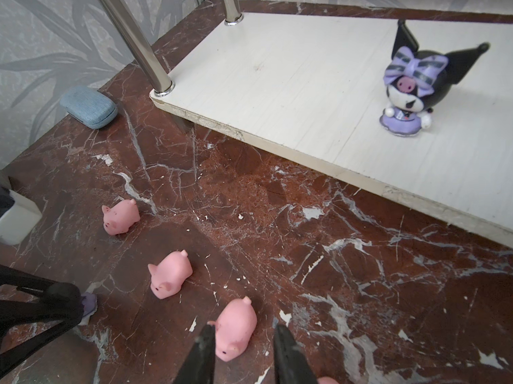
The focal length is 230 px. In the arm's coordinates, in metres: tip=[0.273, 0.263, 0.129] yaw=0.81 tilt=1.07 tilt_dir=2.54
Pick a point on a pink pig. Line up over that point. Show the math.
Pink pig: pixel (235, 325)
Going straight down, the gripper lands at: (278, 350)
Error right in the picture ≈ -0.031 m
Error up in the picture ≈ 0.016 m
Picture right, in the arm's axes = (cos(yaw), sin(yaw)) = (cos(0.81), sin(0.81)) = (0.689, 0.724)
Picture up, in the arm's axes = (-sin(yaw), cos(yaw)) = (-0.724, 0.689)
Move = error right · picture right + error up · picture up = -0.031 · (0.689, 0.724) + 0.016 · (-0.724, 0.689) = (-0.033, -0.011) m
Target = tip + move = (0.273, 0.263) + (-0.033, -0.011) = (0.240, 0.252) m
Length of the move = √((-0.033)² + (-0.011)²) = 0.035 m
Lined up before the move (within 0.02 m)? 0.035 ≥ 0.02, so no
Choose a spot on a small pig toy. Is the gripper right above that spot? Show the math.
Small pig toy: pixel (173, 269)
Going straight down, the gripper lands at: (278, 350)
Error right in the picture ≈ -0.094 m
Error up in the picture ≈ 0.065 m
Picture right, in the arm's axes = (cos(yaw), sin(yaw)) = (cos(0.81), sin(0.81)) = (0.689, 0.724)
Picture up, in the arm's axes = (-sin(yaw), cos(yaw)) = (-0.724, 0.689)
Move = error right · picture right + error up · picture up = -0.094 · (0.689, 0.724) + 0.065 · (-0.724, 0.689) = (-0.112, -0.023) m
Target = tip + move = (0.273, 0.263) + (-0.112, -0.023) = (0.161, 0.240) m
Length of the move = √((-0.112)² + (-0.023)²) = 0.114 m
Lined up (within 0.02 m)? 0.114 ≥ 0.02, so no
